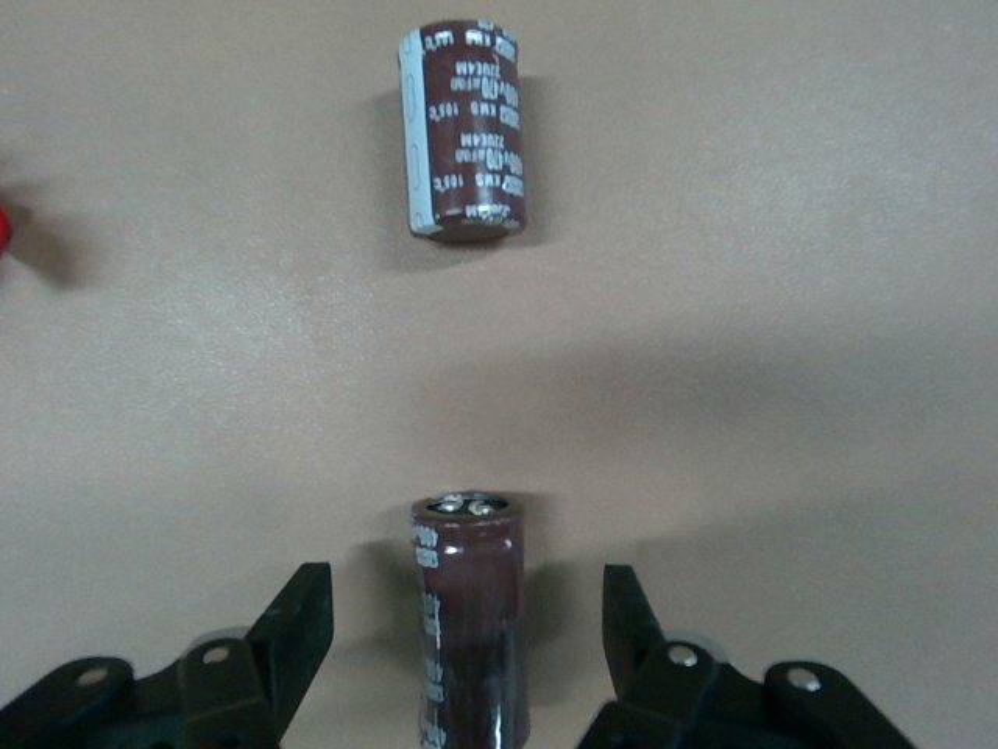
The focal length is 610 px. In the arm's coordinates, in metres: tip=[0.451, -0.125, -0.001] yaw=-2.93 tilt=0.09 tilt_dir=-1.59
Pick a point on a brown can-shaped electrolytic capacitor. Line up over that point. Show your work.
Brown can-shaped electrolytic capacitor: pixel (468, 617)
Spot straight below the gripper: (466, 609)
Error right in the picture ≈ 0.001 m
Error up in the picture ≈ 0.006 m
Picture right, in the arm's axes = (cos(yaw), sin(yaw)) = (cos(-2.93), sin(-2.93)) = (-0.978, -0.210)
Picture up, in the arm's axes = (-sin(yaw), cos(yaw)) = (0.210, -0.978)
Move = error right × picture right + error up × picture up = 0.001 × (-0.978, -0.210) + 0.006 × (0.210, -0.978) = (0.000, -0.006) m
New position = tip + move = (0.451, -0.125) + (0.000, -0.006) = (0.451, -0.131) m
Distance to move = √(0.000² + (-0.006)²) = 0.006 m
Lined up before the move (within 0.02 m)? 0.006 < 0.02, so yes
